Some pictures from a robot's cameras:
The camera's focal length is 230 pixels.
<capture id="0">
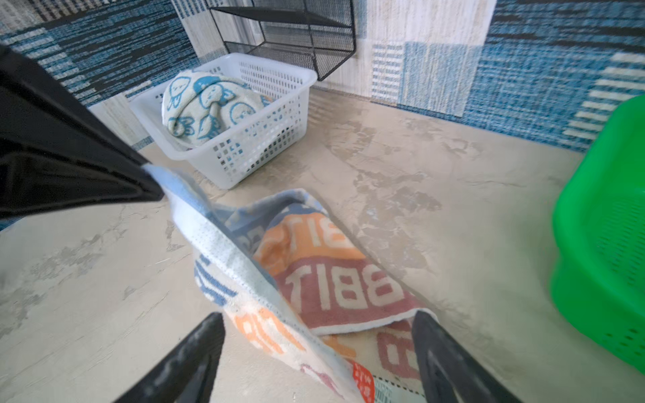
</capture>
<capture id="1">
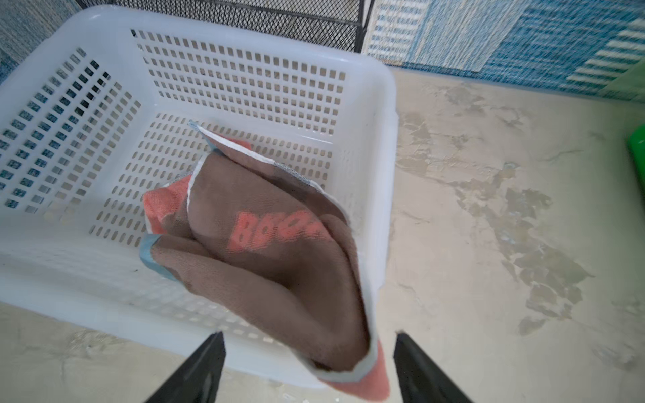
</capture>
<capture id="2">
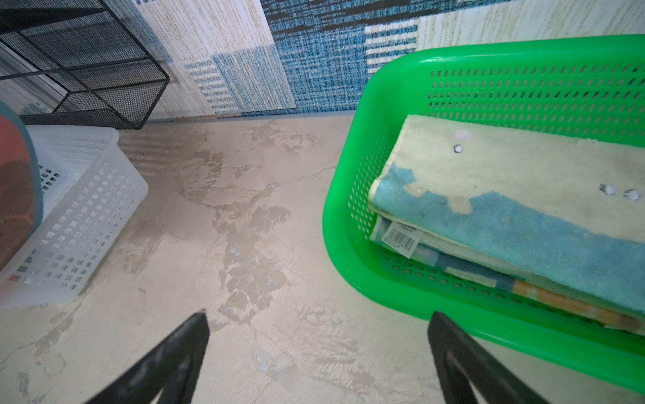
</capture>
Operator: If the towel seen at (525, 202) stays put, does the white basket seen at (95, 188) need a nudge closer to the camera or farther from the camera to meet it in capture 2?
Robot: closer
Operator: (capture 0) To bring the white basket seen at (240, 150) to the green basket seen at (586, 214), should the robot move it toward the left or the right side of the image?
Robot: right
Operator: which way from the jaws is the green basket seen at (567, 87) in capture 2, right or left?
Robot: right
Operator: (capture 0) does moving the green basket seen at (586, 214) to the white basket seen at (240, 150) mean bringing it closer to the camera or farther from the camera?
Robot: farther
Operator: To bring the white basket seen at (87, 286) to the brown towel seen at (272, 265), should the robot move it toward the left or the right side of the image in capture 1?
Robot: right
